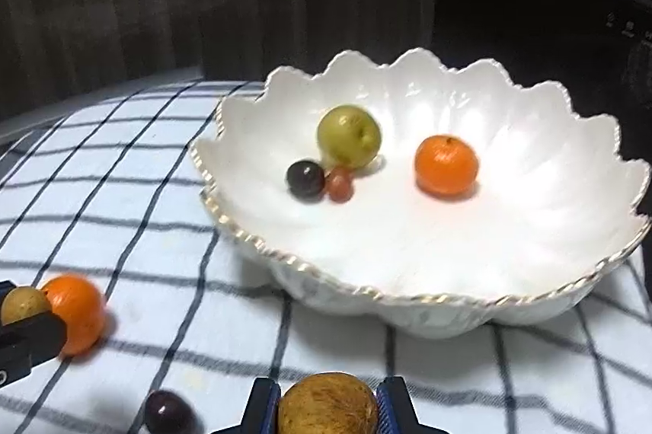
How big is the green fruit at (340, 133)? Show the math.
True size ≈ 4.6 cm
Edge pixels: (318, 128), (380, 144)
Size in the image = √((380 − 318)² + (144 − 128)²) = 64 px
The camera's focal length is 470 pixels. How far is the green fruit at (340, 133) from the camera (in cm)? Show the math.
Distance = focal length × true size / size in the image = 470 × 4.6 / 64 = 33.8 cm
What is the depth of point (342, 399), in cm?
10.9
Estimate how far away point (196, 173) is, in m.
0.367
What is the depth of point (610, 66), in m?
0.435
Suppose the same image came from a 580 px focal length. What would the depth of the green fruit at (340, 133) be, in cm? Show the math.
Distance = focal length × true size / size in the image = 580 × 4.6 / 64 = 41.7 cm
